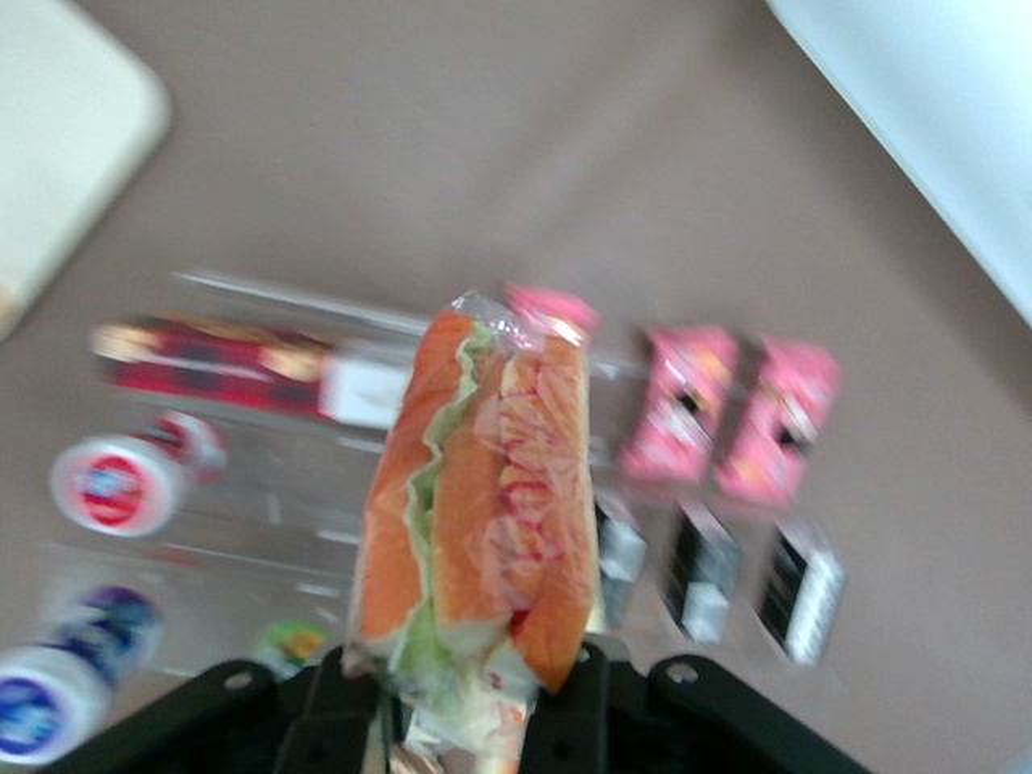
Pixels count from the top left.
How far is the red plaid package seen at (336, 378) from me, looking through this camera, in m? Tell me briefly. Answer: Maybe 0.401 m.
